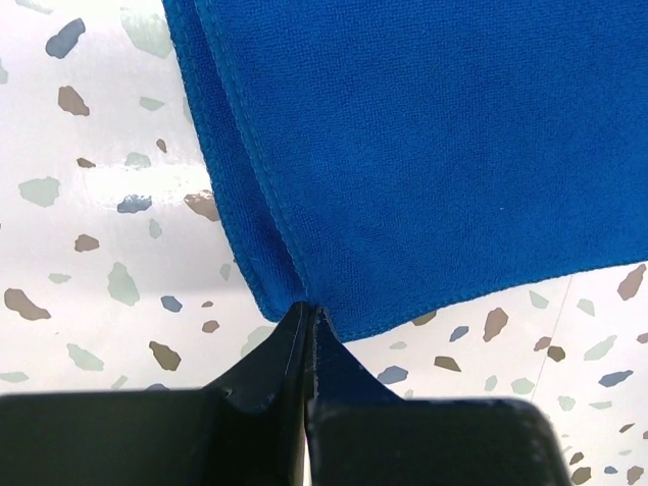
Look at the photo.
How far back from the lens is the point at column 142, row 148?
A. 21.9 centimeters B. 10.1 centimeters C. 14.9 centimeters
C
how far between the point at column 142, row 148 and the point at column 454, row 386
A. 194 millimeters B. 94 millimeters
A
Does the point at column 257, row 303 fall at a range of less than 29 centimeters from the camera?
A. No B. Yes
B
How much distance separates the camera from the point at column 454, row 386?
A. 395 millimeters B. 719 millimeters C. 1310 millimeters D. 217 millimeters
D
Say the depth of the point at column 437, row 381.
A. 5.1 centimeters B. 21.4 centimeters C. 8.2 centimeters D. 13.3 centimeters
B
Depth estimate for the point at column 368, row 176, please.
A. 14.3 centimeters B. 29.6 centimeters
A
